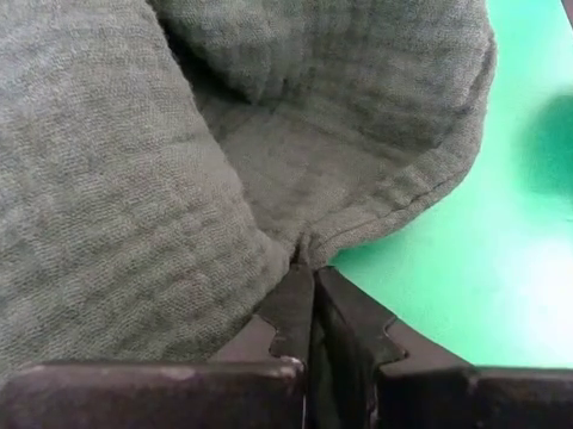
Query: Camera distance of the spot at pixel (513, 346)? (Unit: centimeters) Answer in a sentence.
Result: The distance between the lens and the spot at pixel (513, 346) is 11.2 cm.
Query: I need to know which of the spot at pixel (365, 314) and the spot at pixel (467, 278) is farther from the camera. Answer in a sentence.
Result: Comparing how far the spot at pixel (365, 314) and the spot at pixel (467, 278) are from the camera, the farther is the spot at pixel (467, 278).
Query: Distance of the spot at pixel (523, 306) from the lens? (Unit: centimeters) Answer in a sentence.
Result: Relative to the camera, the spot at pixel (523, 306) sits at a depth of 11.7 cm.
Query: Does the spot at pixel (517, 221) sit beyond the 7 cm mark from the camera?
Result: Yep.
